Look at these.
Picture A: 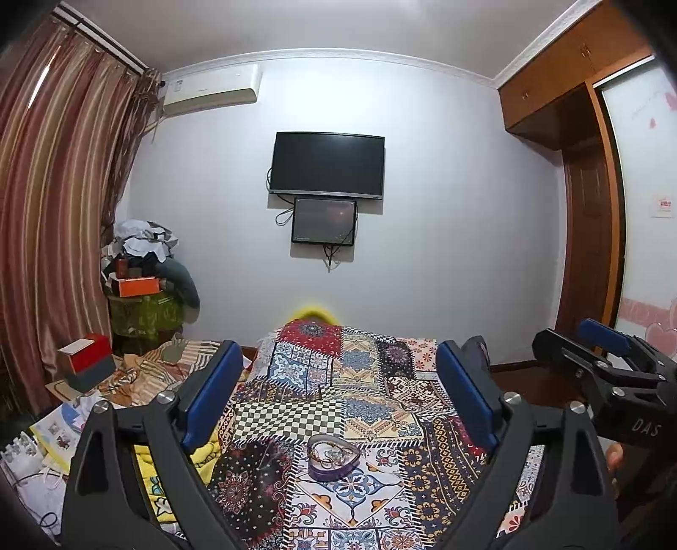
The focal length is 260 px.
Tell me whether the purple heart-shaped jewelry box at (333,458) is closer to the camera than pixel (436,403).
yep
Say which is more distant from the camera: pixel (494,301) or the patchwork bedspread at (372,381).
pixel (494,301)
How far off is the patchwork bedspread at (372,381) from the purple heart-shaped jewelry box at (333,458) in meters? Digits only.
0.47
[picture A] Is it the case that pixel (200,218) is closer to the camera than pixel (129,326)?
nope
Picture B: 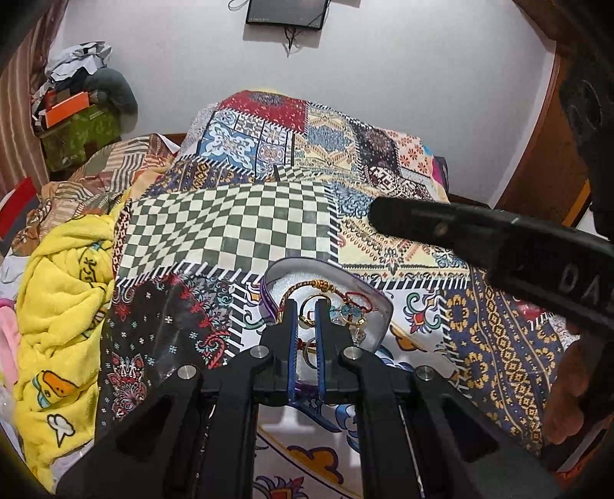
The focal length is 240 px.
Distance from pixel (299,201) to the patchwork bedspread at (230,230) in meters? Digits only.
0.08
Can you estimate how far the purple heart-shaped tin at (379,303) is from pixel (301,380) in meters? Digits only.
0.08
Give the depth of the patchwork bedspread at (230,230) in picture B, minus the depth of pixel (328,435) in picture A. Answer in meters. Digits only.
-0.22
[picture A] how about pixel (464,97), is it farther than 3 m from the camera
nope
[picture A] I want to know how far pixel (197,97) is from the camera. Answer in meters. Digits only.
1.44
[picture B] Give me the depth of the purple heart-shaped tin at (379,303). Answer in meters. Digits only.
0.17
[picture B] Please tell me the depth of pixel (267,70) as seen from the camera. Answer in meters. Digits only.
1.03
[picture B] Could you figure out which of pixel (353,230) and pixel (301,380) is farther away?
pixel (353,230)
